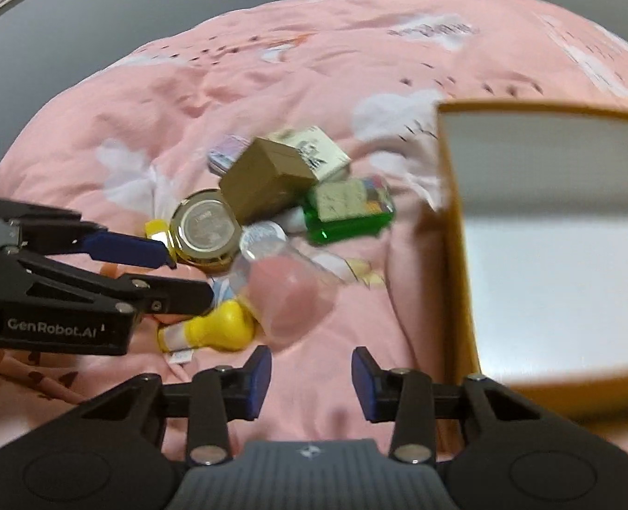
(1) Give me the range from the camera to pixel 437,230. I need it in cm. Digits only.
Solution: 30.2
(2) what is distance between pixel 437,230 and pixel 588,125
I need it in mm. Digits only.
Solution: 177
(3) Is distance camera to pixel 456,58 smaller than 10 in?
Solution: no
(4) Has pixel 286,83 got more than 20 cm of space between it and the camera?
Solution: yes
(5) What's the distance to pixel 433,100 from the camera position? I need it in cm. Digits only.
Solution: 34.1
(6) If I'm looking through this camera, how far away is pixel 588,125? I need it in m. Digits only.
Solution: 0.214
